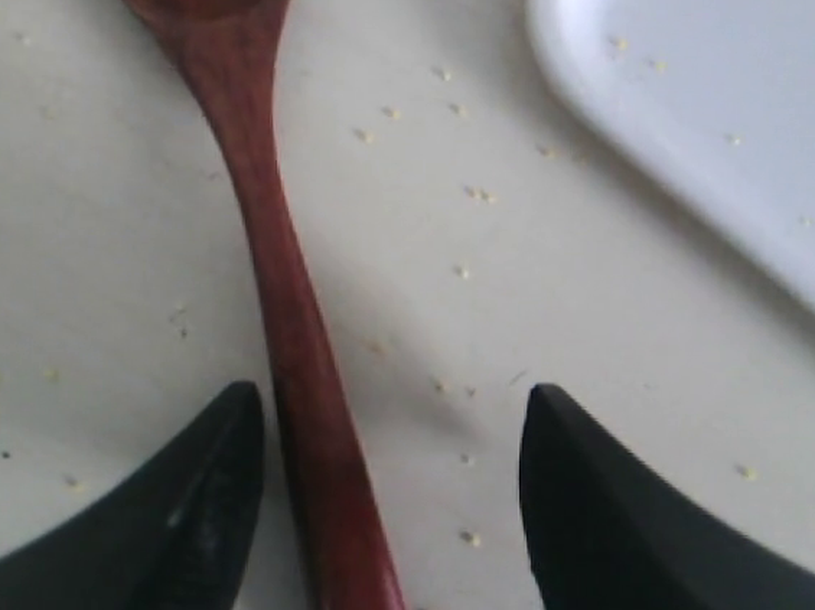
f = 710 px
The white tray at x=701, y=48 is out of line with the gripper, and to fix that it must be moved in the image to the left.
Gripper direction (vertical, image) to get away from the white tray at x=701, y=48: down.
